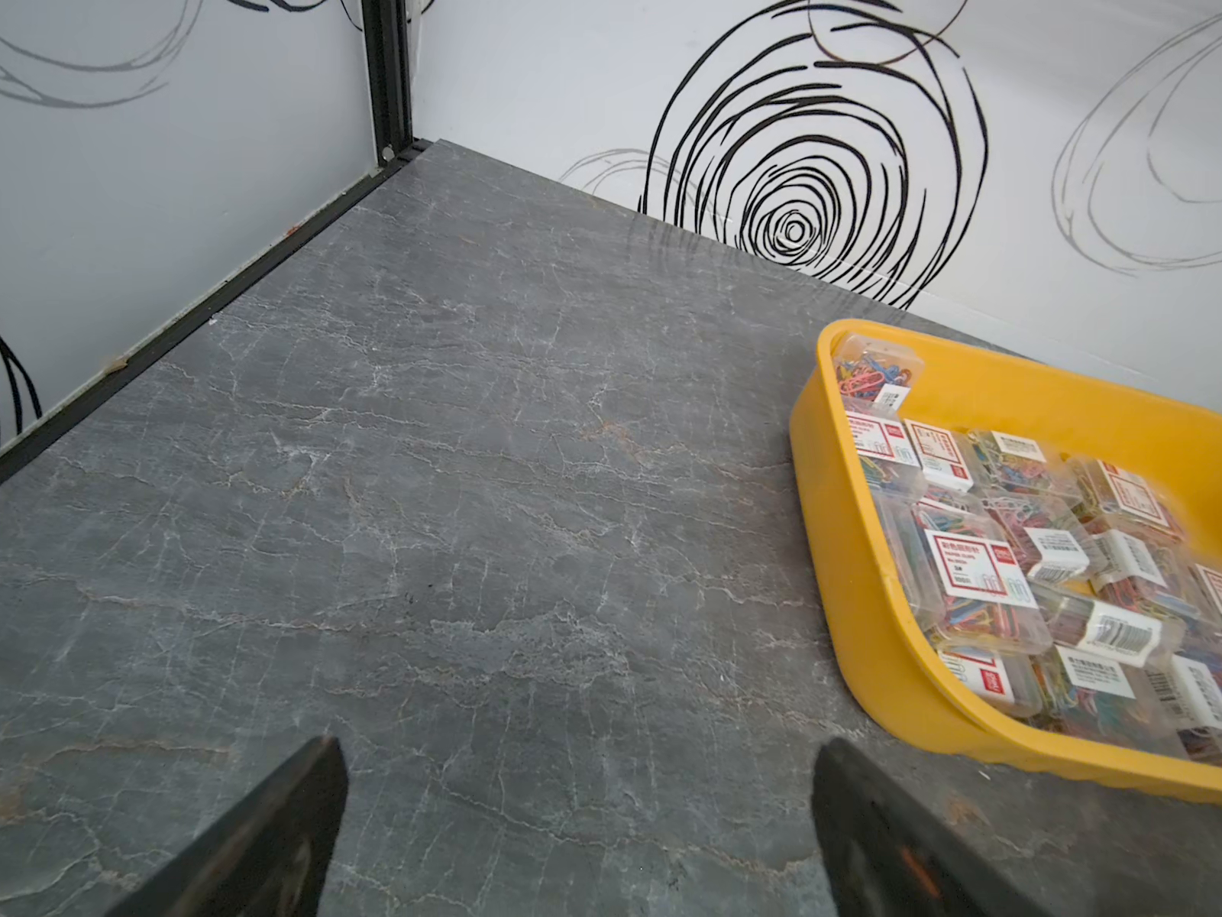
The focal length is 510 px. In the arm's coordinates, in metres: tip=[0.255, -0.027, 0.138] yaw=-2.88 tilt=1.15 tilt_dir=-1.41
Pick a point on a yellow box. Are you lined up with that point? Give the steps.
Yellow box: pixel (1045, 403)
Where the gripper would land, going straight down: (504, 828)
Error right in the image ~ 0.360 m
Error up in the image ~ 0.237 m
Image right, in the arm's axes = (cos(yaw), sin(yaw)) = (cos(-2.88), sin(-2.88)) = (-0.966, -0.259)
Image up, in the arm's axes = (-sin(yaw), cos(yaw)) = (0.259, -0.966)
Move = error right * image right + error up * image up = 0.360 * (-0.966, -0.259) + 0.237 * (0.259, -0.966) = (-0.286, -0.322) m
Target = tip + move = (0.255, -0.027) + (-0.286, -0.322) = (-0.031, -0.349) m
Length of the move = sqrt((-0.286)**2 + (-0.322)**2) = 0.431 m
Lined up (within 0.02 m)? 0.431 >= 0.02, so no
